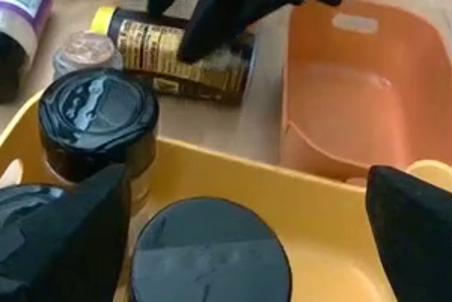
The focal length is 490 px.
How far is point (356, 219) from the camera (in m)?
0.242
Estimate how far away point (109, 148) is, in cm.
16.6
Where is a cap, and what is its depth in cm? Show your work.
Pixel: (210, 261)
Edge pixels: (130, 282), (291, 282)
Size in pixels = 291 - 130 = 161 px
Real size ≈ 4.2 cm
Distance from the camera = focal length * real size / size in pixels = 490 * 4.2 / 161 = 12.8 cm
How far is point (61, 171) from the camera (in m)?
0.174
